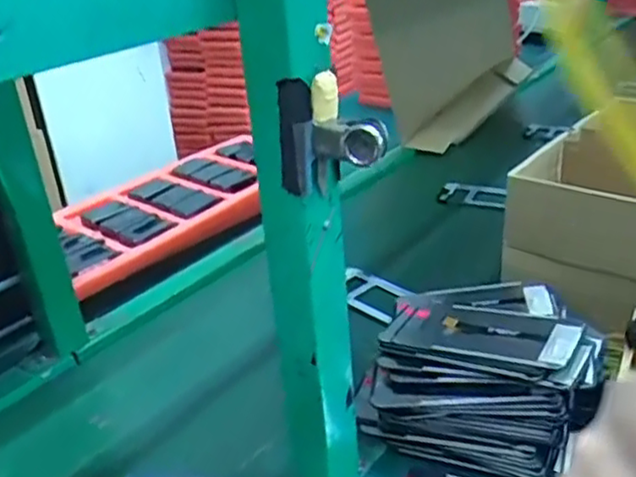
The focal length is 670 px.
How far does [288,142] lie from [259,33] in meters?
0.067

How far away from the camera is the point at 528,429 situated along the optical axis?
56.8 centimetres

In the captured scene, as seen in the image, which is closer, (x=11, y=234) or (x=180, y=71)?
(x=11, y=234)

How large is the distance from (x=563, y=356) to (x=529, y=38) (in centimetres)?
197.3

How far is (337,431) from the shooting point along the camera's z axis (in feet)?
1.834

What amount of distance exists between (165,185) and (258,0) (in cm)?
79.4

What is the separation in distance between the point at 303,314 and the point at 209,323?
1.238ft

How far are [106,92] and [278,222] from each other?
1727 millimetres

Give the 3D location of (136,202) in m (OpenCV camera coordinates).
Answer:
(-0.293, -0.058, 1.088)

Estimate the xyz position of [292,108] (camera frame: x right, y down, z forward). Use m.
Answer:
(-0.016, -0.079, 0.411)

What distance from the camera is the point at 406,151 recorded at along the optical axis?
139.5 cm

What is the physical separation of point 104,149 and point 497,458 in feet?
5.900

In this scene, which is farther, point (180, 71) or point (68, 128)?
point (180, 71)

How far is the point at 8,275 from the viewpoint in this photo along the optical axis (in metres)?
0.757

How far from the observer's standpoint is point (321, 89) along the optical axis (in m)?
0.407

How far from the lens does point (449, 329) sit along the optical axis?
615mm

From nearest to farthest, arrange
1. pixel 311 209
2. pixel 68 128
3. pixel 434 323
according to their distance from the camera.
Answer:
pixel 311 209, pixel 434 323, pixel 68 128

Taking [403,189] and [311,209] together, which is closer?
[311,209]

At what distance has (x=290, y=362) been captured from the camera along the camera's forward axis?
52.6 cm

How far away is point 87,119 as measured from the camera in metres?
2.039

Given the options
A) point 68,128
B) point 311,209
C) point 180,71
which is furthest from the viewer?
point 180,71

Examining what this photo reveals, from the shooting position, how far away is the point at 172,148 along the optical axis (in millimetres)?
2283

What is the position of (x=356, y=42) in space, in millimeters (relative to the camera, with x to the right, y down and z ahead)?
(94, -478, 1644)
